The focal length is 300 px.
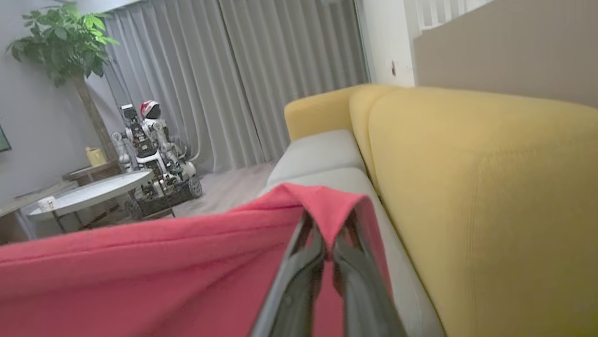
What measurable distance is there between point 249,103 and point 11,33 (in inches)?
86.00

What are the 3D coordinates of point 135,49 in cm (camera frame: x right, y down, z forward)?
(-190.7, -138.5, 377.4)

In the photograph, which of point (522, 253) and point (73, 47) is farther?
point (73, 47)

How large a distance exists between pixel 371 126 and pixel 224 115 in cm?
287.6

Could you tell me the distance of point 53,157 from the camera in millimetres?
2894

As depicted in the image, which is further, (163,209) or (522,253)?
(163,209)

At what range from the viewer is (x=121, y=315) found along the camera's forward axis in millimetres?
122

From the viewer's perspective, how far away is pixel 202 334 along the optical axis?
123mm

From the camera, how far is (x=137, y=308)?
0.401 feet

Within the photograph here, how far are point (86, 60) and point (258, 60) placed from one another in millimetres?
1668

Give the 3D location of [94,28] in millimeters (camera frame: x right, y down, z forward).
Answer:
(-1976, -1358, 3134)

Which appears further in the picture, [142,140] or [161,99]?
[161,99]

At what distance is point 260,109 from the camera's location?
3.777 meters

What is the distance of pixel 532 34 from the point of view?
0.634 m

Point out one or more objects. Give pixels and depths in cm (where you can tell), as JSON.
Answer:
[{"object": "yellow backrest", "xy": [509, 200], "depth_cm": 38.5}, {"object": "garment", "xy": [115, 281]}]

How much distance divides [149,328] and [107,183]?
8.508 feet

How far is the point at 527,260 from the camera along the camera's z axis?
39.4cm

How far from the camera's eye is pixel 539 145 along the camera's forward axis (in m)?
0.376
